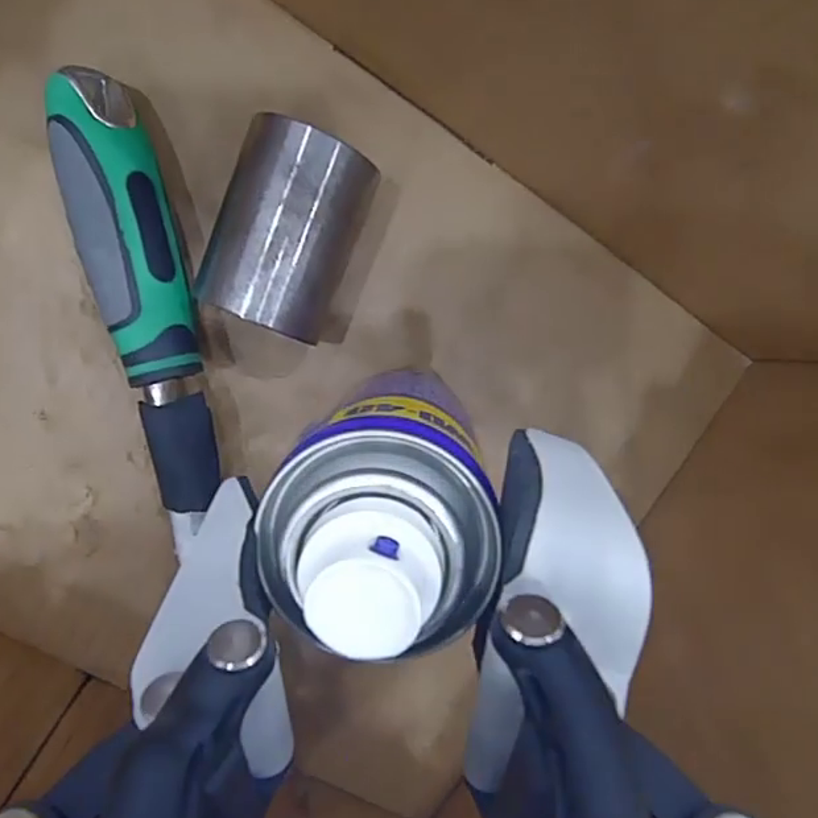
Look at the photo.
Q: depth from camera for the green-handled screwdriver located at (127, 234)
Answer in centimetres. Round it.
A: 18 centimetres.
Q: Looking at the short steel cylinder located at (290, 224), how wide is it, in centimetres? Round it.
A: 4 centimetres.
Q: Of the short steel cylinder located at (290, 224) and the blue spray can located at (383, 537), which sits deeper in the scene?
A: The short steel cylinder.
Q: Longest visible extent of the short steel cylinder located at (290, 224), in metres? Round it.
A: 0.06 metres.
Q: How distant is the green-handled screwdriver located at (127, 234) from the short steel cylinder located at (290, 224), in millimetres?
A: 46 millimetres.
